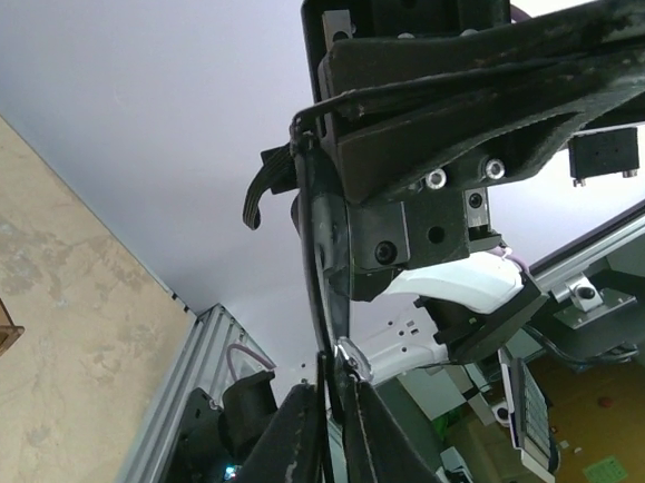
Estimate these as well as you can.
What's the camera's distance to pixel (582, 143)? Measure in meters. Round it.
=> 0.16m
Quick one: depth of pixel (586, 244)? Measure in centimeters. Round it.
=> 78cm
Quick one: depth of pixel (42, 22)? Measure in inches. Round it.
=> 25in
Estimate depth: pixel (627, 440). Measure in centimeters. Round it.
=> 249cm
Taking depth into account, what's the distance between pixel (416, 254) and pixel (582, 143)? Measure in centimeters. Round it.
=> 8cm
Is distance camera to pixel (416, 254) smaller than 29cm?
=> yes
